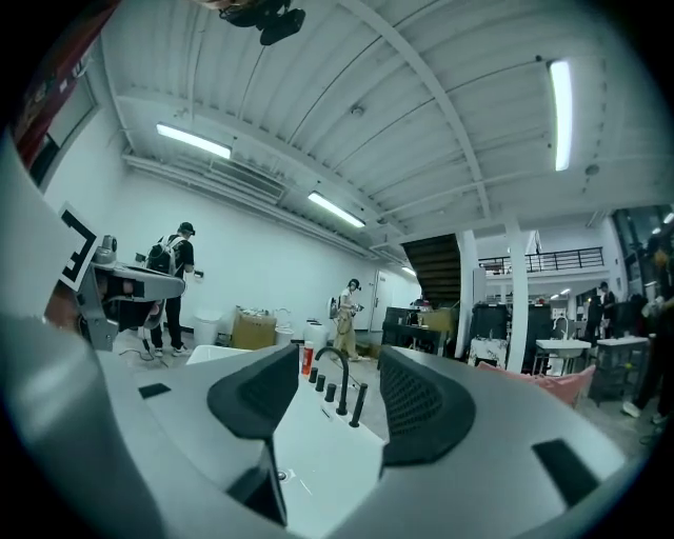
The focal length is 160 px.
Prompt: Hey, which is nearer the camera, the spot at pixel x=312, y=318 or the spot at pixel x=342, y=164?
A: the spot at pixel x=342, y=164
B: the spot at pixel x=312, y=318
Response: A

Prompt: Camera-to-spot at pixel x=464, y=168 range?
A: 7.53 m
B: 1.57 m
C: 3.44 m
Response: B

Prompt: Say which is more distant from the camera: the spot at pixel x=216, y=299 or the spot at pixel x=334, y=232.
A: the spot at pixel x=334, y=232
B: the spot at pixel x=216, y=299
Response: A

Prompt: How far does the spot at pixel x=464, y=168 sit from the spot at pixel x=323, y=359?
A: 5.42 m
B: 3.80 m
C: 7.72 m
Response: B

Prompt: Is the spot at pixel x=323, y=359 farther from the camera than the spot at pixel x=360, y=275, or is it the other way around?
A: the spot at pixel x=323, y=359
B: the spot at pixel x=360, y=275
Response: B

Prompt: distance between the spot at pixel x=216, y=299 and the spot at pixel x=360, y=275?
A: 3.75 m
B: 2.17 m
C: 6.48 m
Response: A

